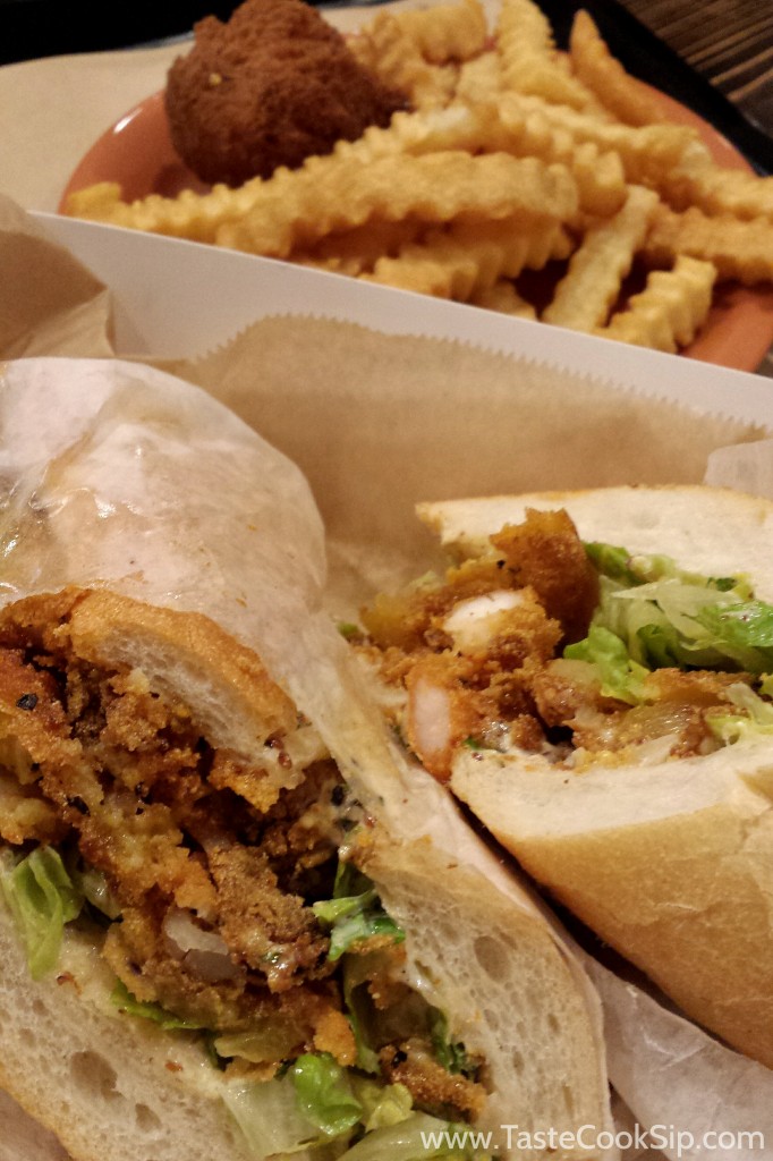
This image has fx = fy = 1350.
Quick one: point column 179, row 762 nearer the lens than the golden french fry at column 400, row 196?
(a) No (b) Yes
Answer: b
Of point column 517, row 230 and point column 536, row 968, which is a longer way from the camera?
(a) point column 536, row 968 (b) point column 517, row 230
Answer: b
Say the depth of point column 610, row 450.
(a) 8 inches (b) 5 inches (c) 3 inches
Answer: a
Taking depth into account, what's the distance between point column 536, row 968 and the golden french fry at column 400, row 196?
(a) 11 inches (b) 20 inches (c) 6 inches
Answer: c
